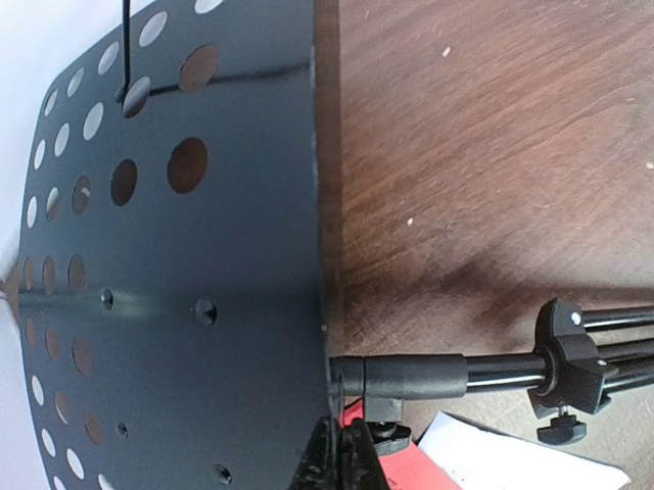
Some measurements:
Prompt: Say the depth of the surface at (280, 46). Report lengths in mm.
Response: I'd say 111 millimetres.

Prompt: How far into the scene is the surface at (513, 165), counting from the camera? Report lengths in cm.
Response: I'd estimate 19.8 centimetres.

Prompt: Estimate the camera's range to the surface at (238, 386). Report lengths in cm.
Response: Somewhere near 10.9 centimetres.

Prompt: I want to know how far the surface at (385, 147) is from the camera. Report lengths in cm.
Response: About 20.9 centimetres from the camera.

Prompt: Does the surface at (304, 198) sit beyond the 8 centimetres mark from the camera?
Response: Yep

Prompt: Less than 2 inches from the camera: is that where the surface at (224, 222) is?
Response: Nope

